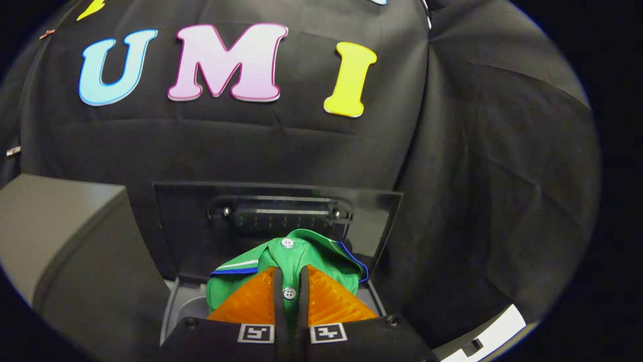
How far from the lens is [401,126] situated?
0.818 metres

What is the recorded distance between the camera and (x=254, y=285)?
103 mm

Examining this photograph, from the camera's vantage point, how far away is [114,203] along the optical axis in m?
0.165

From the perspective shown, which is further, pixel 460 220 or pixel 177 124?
pixel 460 220

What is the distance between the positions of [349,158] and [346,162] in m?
0.025

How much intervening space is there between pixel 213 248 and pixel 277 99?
21.43 inches

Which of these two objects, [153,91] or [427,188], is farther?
[427,188]

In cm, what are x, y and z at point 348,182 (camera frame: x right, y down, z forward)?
(10.8, 0.9, 84.5)

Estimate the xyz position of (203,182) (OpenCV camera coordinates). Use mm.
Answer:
(-154, 2, 251)

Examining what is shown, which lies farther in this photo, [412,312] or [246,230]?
[412,312]

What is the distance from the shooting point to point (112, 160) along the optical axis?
482 millimetres

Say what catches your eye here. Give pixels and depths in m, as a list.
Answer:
- raised dark lid [184, 218]: 0.248 m
- washing machine [177, 304]: 0.231 m
- green shirt [289, 258]: 0.139 m

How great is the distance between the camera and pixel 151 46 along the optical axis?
1.247ft

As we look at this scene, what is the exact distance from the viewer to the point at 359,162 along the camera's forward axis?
823mm

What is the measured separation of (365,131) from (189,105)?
623 millimetres

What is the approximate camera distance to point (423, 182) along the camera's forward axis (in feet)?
2.663

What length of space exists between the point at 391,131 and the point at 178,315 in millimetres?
907

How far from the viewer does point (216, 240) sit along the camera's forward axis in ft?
0.893
